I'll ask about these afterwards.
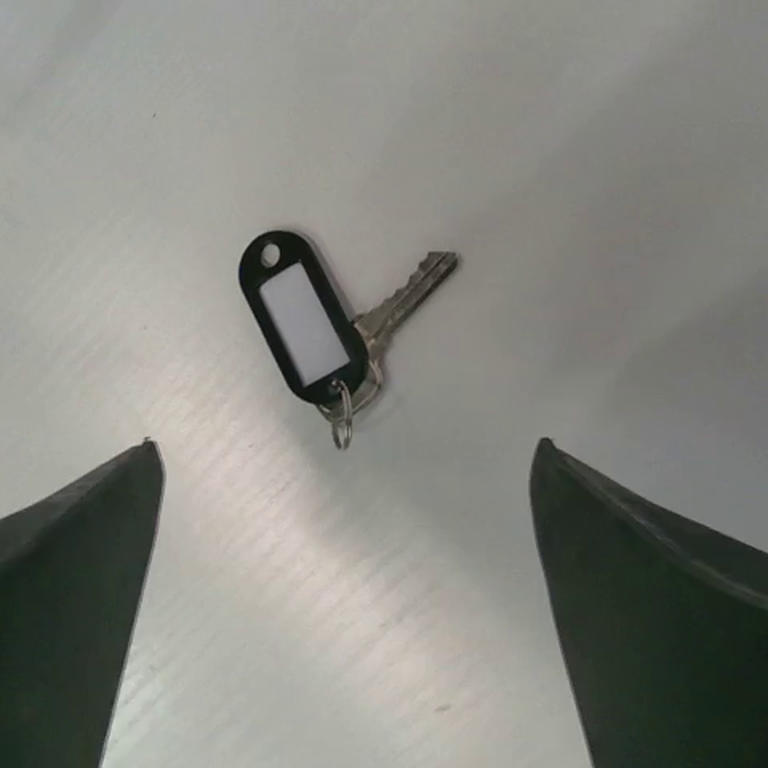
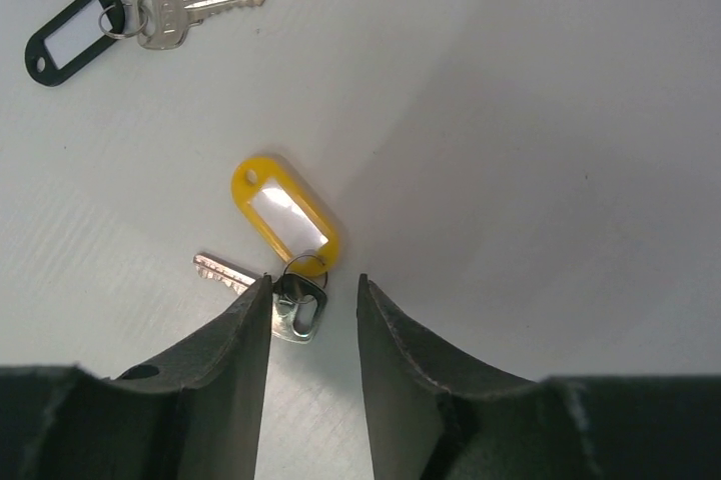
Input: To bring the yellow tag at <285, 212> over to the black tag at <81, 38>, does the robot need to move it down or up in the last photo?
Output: Up
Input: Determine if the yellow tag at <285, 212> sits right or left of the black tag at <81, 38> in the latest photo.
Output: Right
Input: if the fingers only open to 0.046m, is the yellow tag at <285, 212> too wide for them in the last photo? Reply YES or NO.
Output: NO
